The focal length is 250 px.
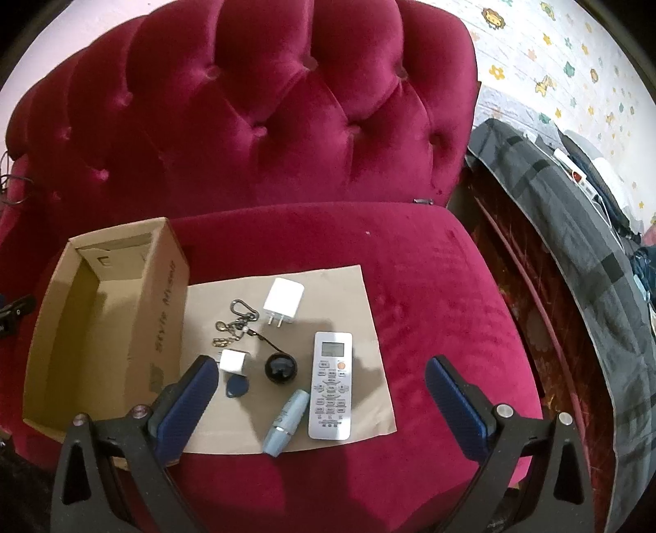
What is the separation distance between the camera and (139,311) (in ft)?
0.675

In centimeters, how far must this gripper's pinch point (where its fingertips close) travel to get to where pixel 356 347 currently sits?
20.3

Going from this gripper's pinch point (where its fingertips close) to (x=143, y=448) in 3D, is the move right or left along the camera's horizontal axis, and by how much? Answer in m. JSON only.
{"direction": "left", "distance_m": 0.051}

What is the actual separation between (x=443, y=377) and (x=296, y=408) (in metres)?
0.215

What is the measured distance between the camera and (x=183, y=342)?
305mm

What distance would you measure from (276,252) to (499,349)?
40.2 centimetres

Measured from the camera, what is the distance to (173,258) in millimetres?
298

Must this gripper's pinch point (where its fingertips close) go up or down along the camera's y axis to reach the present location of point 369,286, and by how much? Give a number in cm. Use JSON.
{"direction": "up", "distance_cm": 3.1}

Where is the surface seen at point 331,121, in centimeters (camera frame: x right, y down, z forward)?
(1.6, -29.2, 39.1)

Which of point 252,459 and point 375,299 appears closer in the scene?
point 252,459

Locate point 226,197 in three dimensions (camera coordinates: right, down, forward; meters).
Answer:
(-0.190, -0.170, 0.456)

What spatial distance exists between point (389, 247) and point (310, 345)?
21.9 centimetres

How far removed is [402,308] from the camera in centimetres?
36.0

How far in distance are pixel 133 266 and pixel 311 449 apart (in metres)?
0.379

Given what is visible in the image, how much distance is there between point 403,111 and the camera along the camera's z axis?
38.3 centimetres

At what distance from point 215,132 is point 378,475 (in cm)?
57.2

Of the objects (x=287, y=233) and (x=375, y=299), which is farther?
(x=287, y=233)

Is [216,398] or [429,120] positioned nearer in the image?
[216,398]

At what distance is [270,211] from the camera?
46.6 centimetres

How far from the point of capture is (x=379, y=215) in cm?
47.5

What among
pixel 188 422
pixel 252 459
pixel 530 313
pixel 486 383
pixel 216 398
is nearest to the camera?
pixel 188 422

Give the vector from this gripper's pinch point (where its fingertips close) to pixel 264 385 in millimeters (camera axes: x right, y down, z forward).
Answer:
(-72, 89, 158)

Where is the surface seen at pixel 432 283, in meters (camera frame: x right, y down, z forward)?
(0.181, 0.001, 0.388)

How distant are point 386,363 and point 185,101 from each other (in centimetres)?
53.9

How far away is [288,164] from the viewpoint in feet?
1.425

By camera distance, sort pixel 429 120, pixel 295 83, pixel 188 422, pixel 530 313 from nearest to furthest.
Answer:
pixel 188 422, pixel 295 83, pixel 429 120, pixel 530 313

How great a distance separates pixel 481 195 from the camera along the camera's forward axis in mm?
633
